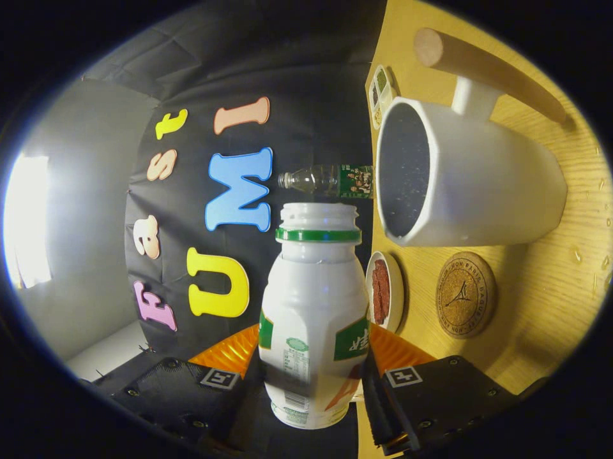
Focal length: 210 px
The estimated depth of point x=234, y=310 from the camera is 79.6 centimeters.
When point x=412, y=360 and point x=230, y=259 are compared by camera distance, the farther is point x=230, y=259.
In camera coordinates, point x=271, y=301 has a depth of 9.1 centimeters.
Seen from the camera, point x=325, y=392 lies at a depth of 7.9 centimeters.
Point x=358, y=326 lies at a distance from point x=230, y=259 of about 79.3 centimeters.
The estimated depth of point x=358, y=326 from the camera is 8.5 centimeters.
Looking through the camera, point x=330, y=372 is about 7.9 centimeters away.
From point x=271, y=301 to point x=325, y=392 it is 6.9 centimeters.
